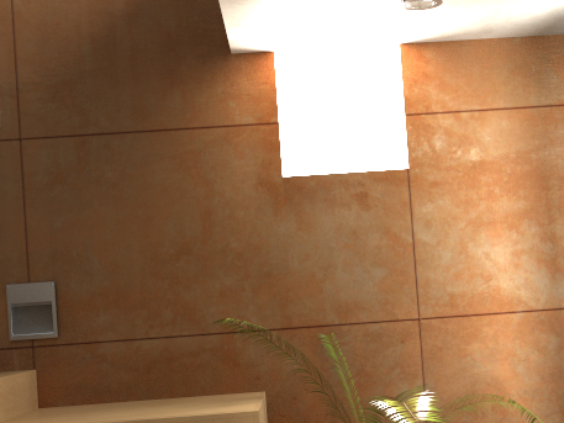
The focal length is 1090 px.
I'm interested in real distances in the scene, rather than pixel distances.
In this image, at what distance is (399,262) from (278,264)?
57 centimetres

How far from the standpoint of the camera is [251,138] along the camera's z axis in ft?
17.1

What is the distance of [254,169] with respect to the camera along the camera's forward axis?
5.19 meters

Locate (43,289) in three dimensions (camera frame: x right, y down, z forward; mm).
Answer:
(-1101, 363, 5129)

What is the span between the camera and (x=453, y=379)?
16.7 feet

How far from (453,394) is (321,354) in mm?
650

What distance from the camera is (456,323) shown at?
511 cm

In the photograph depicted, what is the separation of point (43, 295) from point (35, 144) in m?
0.71

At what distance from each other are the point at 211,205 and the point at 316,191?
0.50 m

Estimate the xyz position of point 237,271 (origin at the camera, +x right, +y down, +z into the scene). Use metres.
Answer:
(-0.21, 0.28, 5.14)

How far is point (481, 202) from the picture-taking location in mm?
5163

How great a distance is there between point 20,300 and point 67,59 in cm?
115

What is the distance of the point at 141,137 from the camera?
5.21m

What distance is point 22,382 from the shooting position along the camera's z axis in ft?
15.9

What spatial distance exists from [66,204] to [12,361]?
2.53ft

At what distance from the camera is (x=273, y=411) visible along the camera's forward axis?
5083 millimetres

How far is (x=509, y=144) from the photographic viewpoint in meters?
5.19

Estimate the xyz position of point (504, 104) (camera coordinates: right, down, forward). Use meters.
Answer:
(1.06, -0.51, 5.20)
